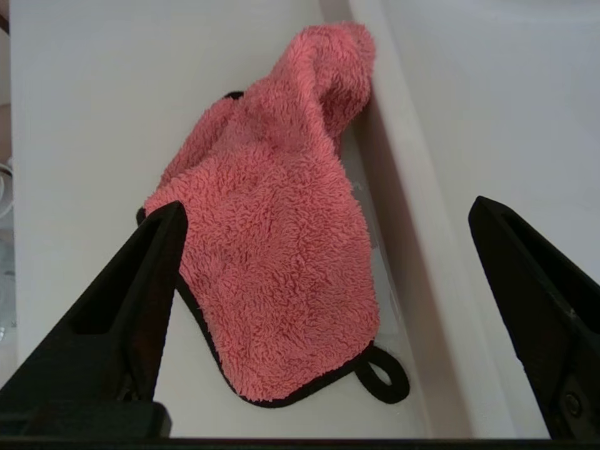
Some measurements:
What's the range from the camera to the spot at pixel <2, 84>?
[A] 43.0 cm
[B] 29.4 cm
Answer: B
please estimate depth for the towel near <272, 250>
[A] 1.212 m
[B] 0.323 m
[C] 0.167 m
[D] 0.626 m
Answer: C
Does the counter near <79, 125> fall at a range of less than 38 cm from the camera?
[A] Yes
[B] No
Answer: A
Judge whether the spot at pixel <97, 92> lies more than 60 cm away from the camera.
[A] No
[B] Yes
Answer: A
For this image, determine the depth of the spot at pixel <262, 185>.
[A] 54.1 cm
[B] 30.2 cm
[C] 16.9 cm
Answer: C
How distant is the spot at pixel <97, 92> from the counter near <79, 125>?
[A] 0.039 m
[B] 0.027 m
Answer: B
